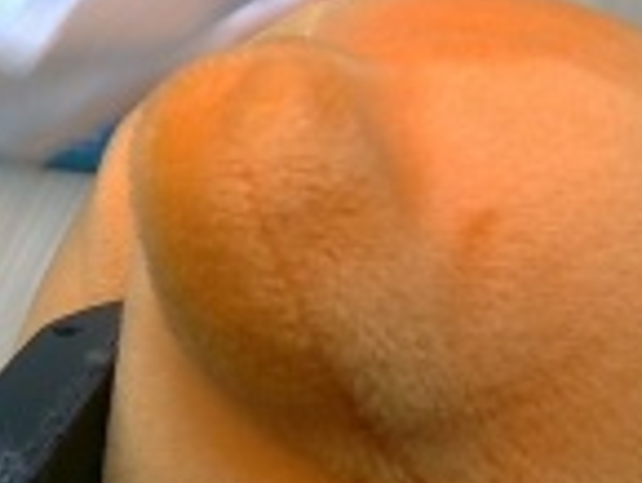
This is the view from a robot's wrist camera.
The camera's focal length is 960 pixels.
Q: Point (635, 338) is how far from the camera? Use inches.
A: 2.5
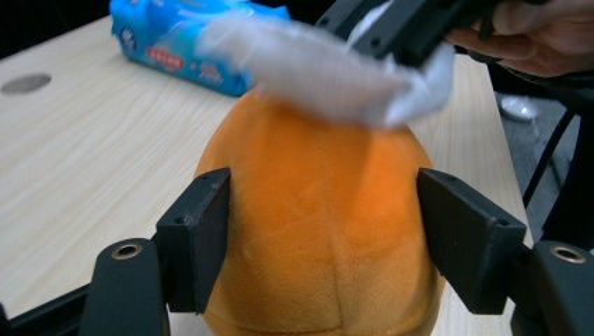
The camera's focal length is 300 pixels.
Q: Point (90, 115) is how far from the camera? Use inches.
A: 11.9
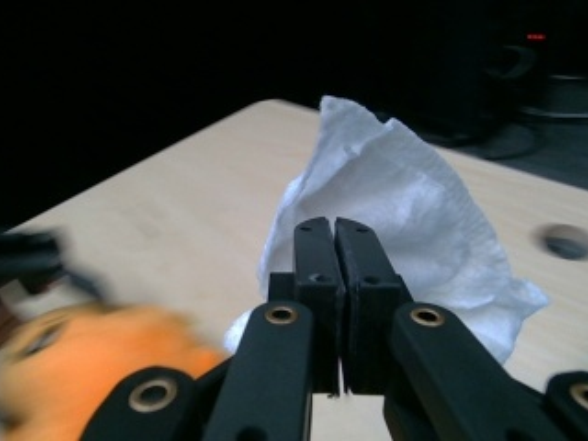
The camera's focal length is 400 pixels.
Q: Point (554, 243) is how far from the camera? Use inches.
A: 14.3
